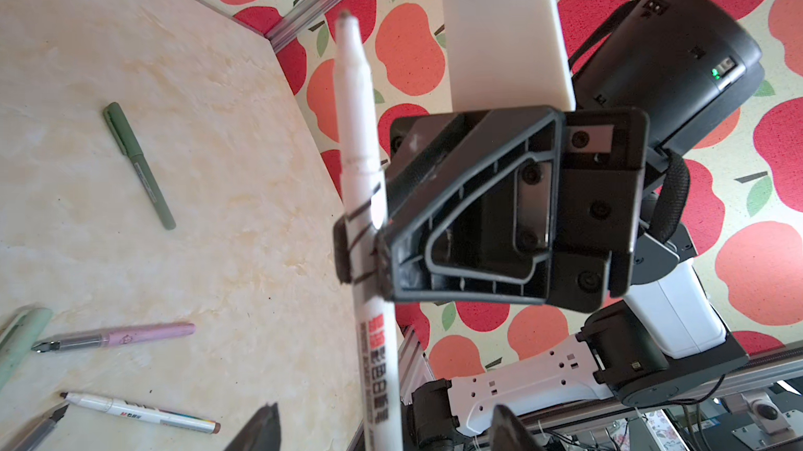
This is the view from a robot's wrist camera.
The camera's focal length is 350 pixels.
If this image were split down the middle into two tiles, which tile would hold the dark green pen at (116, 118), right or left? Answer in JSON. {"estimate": "left"}
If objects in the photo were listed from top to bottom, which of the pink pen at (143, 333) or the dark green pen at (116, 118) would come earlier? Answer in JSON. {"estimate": "the dark green pen"}
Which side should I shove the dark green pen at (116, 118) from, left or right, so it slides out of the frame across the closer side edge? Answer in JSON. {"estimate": "right"}
